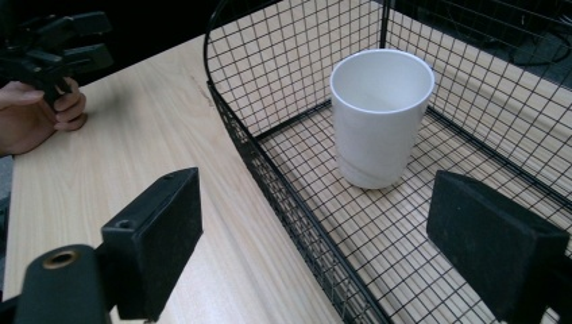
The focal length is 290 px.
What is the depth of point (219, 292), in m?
0.245
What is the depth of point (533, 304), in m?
0.064
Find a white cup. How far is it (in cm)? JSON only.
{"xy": [381, 115], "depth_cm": 19.0}
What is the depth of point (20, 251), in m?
0.300
